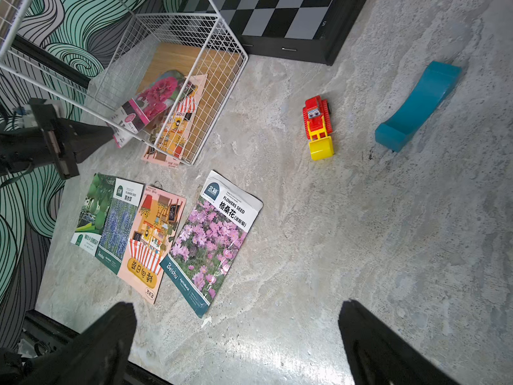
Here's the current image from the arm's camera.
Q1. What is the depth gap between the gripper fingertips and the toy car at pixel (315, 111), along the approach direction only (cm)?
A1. The toy car at pixel (315, 111) is 20 cm ahead.

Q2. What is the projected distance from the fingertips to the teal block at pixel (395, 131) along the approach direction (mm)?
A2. Approx. 146 mm.

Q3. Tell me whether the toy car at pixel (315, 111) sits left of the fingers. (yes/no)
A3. No.

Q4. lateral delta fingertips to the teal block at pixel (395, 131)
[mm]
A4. Probably 156 mm to the right.

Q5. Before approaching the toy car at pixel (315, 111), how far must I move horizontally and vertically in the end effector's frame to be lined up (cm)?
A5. In the tool frame, pointing the fingers straight at the toy car at pixel (315, 111) calls for a shift of 10 cm to the right and 5 cm up.

